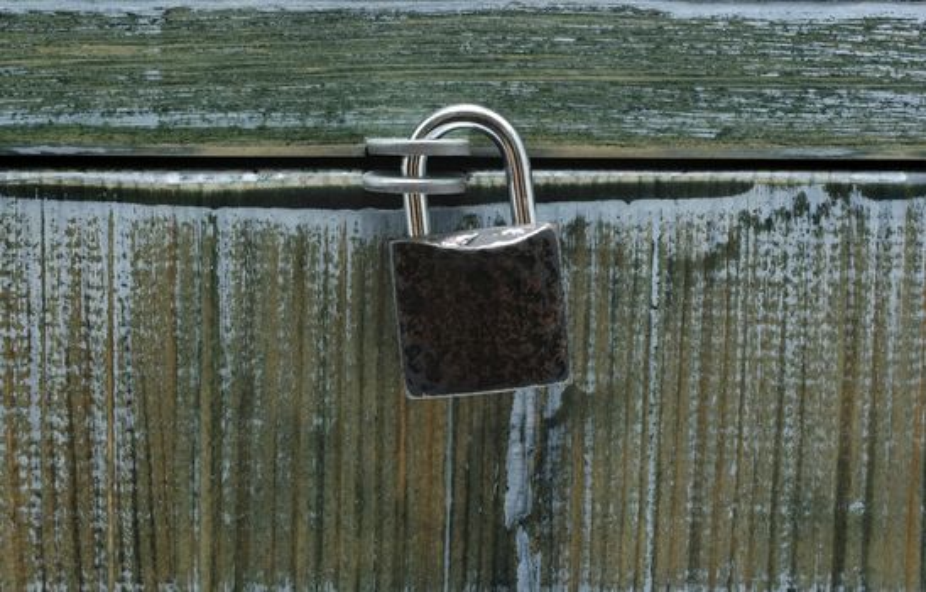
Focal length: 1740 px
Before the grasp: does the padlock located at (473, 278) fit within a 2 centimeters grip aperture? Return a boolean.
False
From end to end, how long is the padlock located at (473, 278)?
64 millimeters
